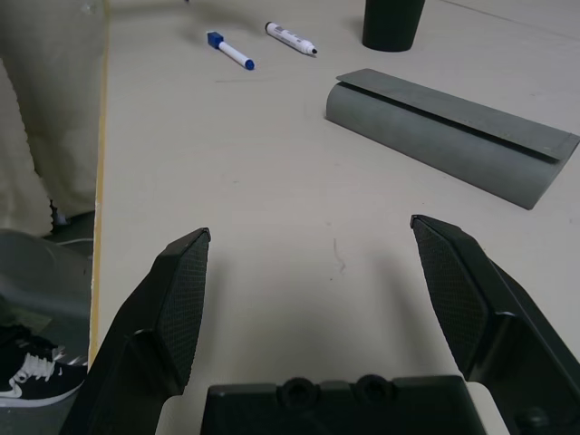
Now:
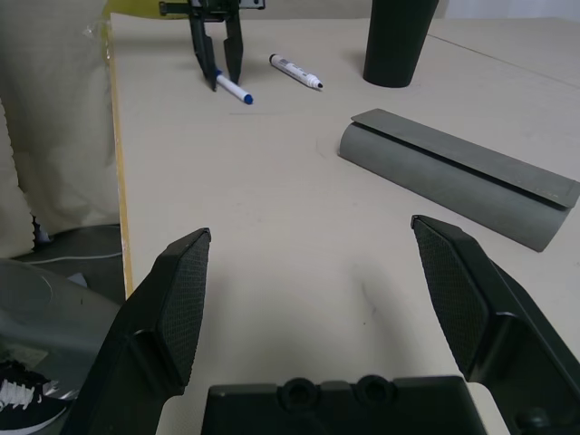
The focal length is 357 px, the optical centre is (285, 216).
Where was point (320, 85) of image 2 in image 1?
[314, 51]
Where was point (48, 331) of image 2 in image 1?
[48, 299]
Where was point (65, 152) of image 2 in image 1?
[78, 136]
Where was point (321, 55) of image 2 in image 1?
[320, 23]
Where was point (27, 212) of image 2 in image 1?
[44, 196]
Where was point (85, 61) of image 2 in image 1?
[92, 43]
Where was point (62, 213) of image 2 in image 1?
[77, 196]
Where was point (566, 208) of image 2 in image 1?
[559, 161]
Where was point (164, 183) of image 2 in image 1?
[145, 148]
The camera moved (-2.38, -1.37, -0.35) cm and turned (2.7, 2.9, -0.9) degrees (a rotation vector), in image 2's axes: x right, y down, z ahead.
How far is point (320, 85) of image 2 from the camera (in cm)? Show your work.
In image 1: (314, 51)
Lens distortion: small
With the camera's turn undone = (314, 51) rotated by (-2.7, -2.9, 0.9) degrees = (298, 72)
Parallax in x = 298 - 320 = -22 px
Pixels from centre = 298 - 285 = 13 px
Depth = (focal length × move right - pixels from centre × move ahead) / parallax = (357 × (-2.38) - 13 × (-0.35)) / (-22) = (-849.66 - (-4.55)) / (-22) = -845.11 / (-22) = 38.4 cm
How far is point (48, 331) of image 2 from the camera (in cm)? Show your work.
In image 1: (48, 299)
Lens distortion: small
With the camera's turn undone = (48, 299) rotated by (-2.7, -2.9, 0.9) degrees = (16, 316)
Parallax in x = 16 - 48 = -32 px
Pixels from centre = 16 - 285 = -269 px
Depth = (focal length × move right - pixels from centre × move ahead) / parallax = (357 × (-2.38) - (-269) × (-0.35)) / (-32) = (-849.66 - 94.15) / (-32) = -943.81 / (-32) = 29.5 cm
